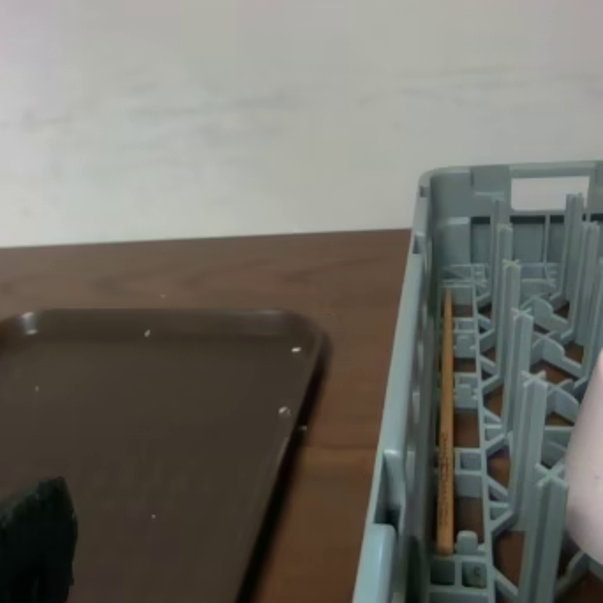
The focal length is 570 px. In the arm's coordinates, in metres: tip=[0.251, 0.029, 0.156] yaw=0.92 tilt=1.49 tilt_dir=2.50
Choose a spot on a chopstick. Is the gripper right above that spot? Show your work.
Chopstick: pixel (446, 415)
Spot straight below the gripper: below the picture
Offset right in the picture: about 0.041 m
Offset up in the picture: about 0.195 m
Picture right, in the arm's axes = (cos(yaw), sin(yaw)) = (cos(0.92), sin(0.92)) = (0.606, 0.796)
Picture up, in the arm's axes = (-sin(yaw), cos(yaw)) = (-0.796, 0.606)
Move = offset right * picture right + offset up * picture up = 0.041 * (0.606, 0.796) + 0.195 * (-0.796, 0.606) = (-0.130, 0.151) m
Goal = tip + move = (0.251, 0.029) + (-0.130, 0.151) = (0.121, 0.180) m
Distance to move = sqrt((-0.130)^2 + 0.151^2) = 0.199 m
Lined up (within 0.02 m)? 0.199 >= 0.02, so no
